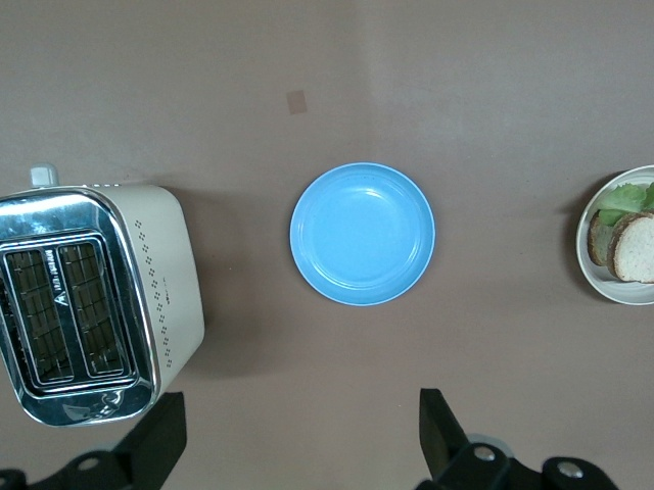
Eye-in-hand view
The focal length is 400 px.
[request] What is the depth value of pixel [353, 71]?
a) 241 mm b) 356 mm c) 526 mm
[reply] c) 526 mm
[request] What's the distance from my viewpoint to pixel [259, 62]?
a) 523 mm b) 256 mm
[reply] a) 523 mm
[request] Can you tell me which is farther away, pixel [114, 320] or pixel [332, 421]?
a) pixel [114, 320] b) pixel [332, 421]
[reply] b) pixel [332, 421]
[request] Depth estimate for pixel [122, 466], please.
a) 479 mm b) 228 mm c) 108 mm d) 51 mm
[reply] c) 108 mm
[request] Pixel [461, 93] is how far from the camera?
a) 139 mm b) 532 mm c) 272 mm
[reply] b) 532 mm
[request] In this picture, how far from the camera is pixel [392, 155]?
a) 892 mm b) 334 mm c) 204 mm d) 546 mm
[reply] d) 546 mm
